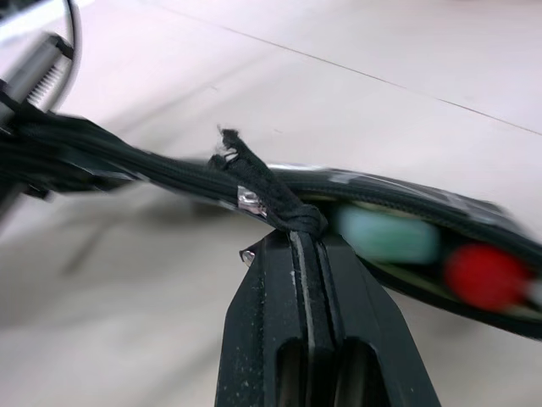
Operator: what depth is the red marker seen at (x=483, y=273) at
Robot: ~9.3 cm
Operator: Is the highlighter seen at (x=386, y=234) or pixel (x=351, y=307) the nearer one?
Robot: Pixel (x=351, y=307)
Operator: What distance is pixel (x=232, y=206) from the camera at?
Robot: ~10.0 cm
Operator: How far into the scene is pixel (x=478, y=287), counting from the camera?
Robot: ~9.5 cm
